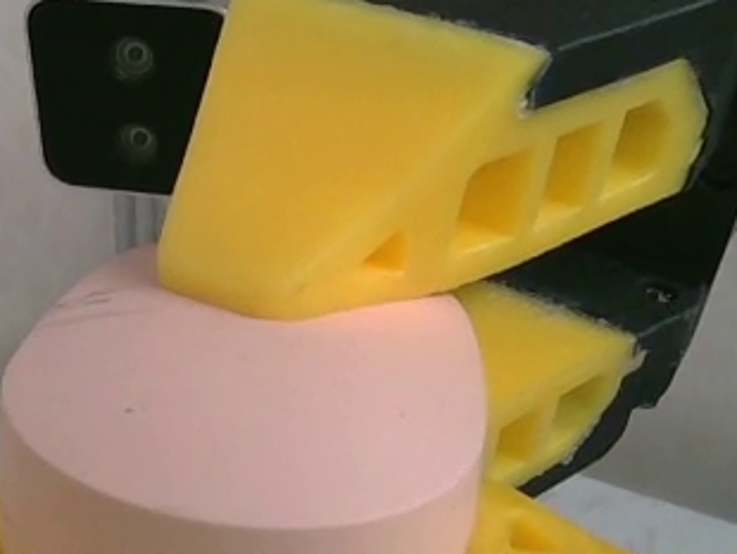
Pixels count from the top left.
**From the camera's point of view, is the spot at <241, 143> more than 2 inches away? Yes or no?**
Yes

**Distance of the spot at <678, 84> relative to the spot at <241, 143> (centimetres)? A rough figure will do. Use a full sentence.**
The vector from the spot at <241, 143> to the spot at <678, 84> has a length of 5 centimetres.

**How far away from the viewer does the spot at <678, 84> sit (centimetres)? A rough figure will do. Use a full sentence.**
Along the camera's viewing axis, the spot at <678, 84> is 11 centimetres out.

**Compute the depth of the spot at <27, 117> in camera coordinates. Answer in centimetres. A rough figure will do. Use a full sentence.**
The distance from the camera to the spot at <27, 117> is 67 centimetres.

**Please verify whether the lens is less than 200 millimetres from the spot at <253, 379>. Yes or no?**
Yes

